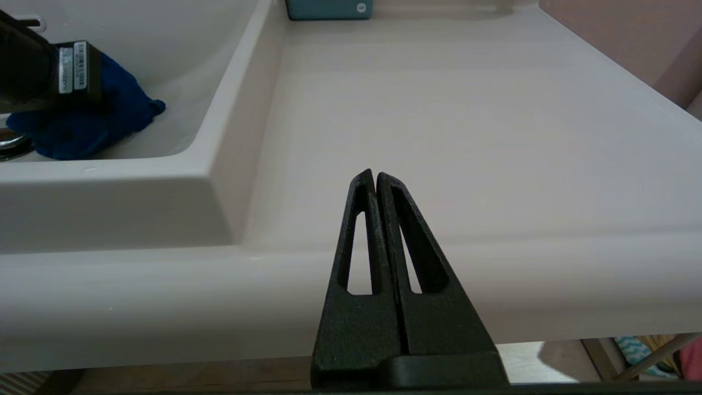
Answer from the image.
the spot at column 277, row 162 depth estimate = 26.8 centimeters
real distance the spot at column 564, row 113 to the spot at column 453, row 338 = 31.3 centimeters
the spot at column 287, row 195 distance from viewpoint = 24.3 centimeters
